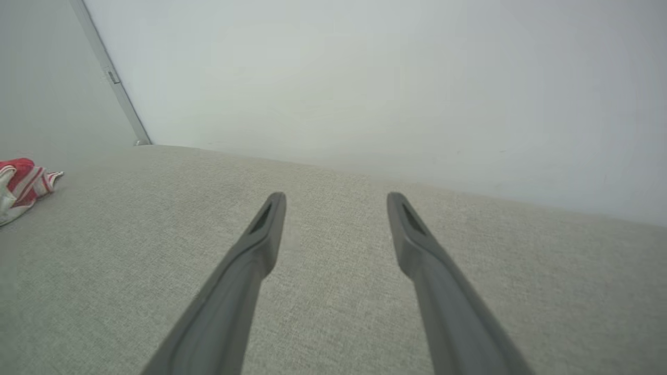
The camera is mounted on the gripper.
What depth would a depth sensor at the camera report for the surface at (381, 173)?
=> 56.7cm
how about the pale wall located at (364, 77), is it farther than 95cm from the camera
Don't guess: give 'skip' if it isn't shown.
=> no
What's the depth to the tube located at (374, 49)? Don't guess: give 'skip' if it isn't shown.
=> skip
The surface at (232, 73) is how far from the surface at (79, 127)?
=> 51.1cm
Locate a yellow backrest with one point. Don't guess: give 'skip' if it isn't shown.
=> skip
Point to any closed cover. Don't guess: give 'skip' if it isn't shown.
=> skip
